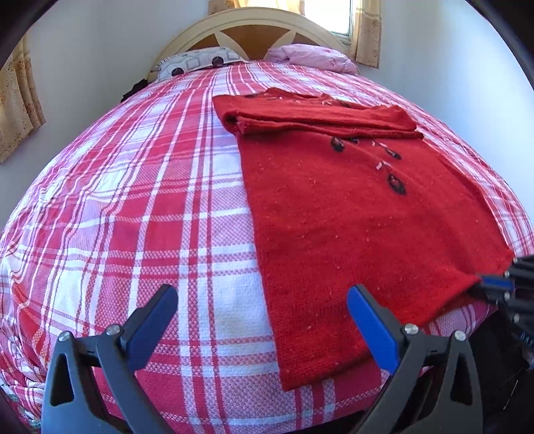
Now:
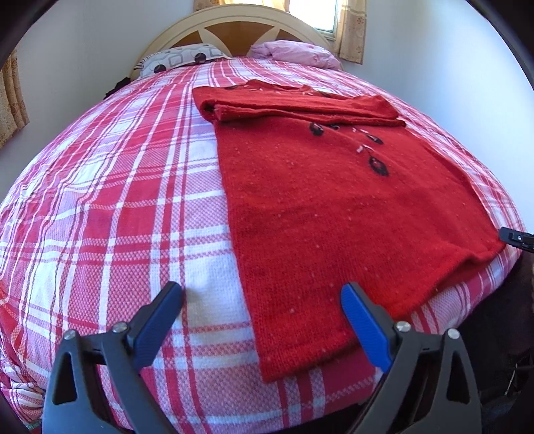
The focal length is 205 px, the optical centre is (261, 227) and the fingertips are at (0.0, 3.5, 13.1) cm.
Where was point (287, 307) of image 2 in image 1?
[305, 323]
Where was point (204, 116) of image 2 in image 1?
[226, 127]
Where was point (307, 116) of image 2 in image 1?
[328, 130]
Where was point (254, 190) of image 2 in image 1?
[279, 210]
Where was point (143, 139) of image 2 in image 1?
[165, 148]
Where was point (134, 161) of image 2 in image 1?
[157, 172]
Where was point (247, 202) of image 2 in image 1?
[273, 223]
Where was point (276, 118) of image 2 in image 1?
[298, 132]
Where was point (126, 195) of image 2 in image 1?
[152, 208]
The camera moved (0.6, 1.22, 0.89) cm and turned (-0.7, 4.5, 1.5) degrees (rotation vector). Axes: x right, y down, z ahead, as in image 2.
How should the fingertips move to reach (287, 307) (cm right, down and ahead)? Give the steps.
Same point in image 1: (305, 323)
Lens distortion: too large to triangulate
Depth by eye: about 10.1 cm
Right of the camera: about 1.4 cm
Down from the camera: about 4.1 cm
Offset = (right, down, depth) - fingertips = (1.4, 4.1, 10.1) - (0.0, 3.5, 13.1) = (1.4, 0.6, -3.0) cm
If I closed now, would that point be between the fingertips? maybe
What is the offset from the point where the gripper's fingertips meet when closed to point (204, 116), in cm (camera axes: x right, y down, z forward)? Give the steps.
Same point in image 1: (226, 127)
Lens distortion: too large to triangulate
Depth by eye: about 24.7 cm
Right of the camera: about -7.9 cm
Down from the camera: about -15.5 cm
Offset = (right, down, depth) - fingertips = (-7.9, -15.5, 24.7) - (0.0, 3.5, 13.1) = (-7.9, -19.0, 11.6) cm
If I closed now, would that point be between the fingertips? no
